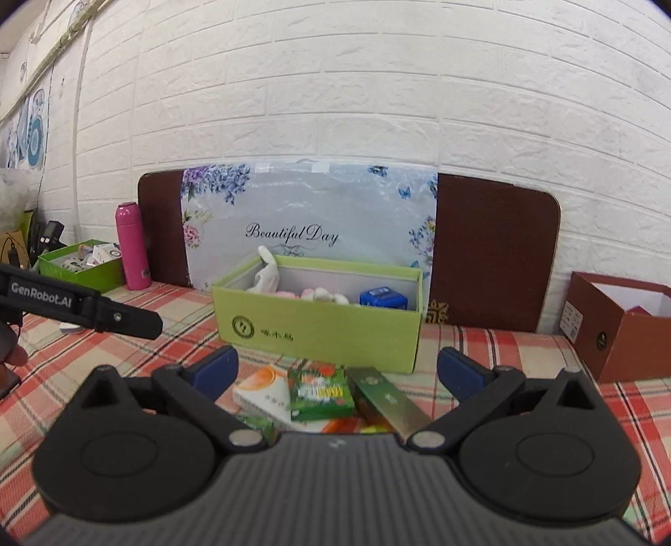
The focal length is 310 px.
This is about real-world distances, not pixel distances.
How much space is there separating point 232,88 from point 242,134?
10.1 centimetres

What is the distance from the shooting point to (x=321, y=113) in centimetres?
48.3

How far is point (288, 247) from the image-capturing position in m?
0.541

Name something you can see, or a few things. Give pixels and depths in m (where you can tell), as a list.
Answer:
- pink bottle (132, 248): 0.584 m
- white-and-orange box (260, 393): 0.308 m
- open brown box (621, 328)
- long dark-green box (388, 401): 0.275 m
- green packet (321, 393): 0.290 m
- open green box (319, 332): 0.379 m

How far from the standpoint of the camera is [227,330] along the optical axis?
16.55 inches

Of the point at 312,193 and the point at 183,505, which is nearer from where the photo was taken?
the point at 183,505

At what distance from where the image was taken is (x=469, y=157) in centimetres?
44.1

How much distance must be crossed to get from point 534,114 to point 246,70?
52.0 cm

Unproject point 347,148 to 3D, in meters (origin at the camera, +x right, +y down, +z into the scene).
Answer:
(0.020, -0.204, 0.488)

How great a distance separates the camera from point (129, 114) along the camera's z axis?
582 mm

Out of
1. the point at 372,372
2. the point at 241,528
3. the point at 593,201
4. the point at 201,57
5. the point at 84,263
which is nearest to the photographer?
the point at 241,528

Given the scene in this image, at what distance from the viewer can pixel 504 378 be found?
0.079 m

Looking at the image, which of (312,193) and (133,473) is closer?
(133,473)

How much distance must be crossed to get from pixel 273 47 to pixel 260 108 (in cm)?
12.7

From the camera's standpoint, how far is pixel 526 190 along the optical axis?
41.0 cm

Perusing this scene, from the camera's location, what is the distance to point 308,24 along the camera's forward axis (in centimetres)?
43.1

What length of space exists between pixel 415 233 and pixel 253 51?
45.8 centimetres

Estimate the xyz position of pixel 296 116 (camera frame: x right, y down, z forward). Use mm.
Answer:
(-69, -270, 494)
